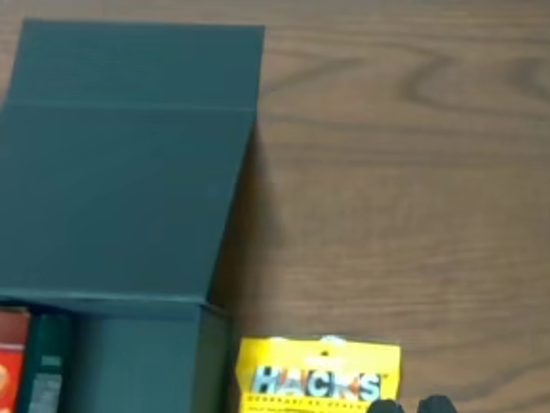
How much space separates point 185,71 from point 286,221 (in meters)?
0.153

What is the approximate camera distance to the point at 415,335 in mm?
438

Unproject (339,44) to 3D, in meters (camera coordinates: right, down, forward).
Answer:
(0.056, -0.135, 0.517)

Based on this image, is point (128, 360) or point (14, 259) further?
point (128, 360)

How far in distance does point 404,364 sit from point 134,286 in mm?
190

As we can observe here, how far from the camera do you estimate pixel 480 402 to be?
1.366 feet

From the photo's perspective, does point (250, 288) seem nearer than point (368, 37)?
Yes

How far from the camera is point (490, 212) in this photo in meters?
0.454

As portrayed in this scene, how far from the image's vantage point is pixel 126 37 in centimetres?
54.8

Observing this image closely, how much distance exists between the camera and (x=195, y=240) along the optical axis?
0.420 m

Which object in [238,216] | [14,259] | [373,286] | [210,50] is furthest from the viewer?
[210,50]

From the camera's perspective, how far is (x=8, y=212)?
0.457 m

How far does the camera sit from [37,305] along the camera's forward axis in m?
0.444

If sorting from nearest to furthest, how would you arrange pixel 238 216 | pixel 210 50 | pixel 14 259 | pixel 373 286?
pixel 14 259
pixel 373 286
pixel 238 216
pixel 210 50

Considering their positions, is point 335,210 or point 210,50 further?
point 210,50

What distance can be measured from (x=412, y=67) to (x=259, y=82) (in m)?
0.125

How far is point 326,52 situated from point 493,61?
5.49 inches

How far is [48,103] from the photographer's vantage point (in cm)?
53.4

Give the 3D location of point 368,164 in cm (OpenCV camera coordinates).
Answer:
(7.4, -3.3, 48.2)

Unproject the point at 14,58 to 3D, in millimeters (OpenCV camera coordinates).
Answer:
(-208, -121, 559)

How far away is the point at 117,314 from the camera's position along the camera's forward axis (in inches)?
18.23

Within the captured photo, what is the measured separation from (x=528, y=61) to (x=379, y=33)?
127 mm

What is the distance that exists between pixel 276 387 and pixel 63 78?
0.997ft
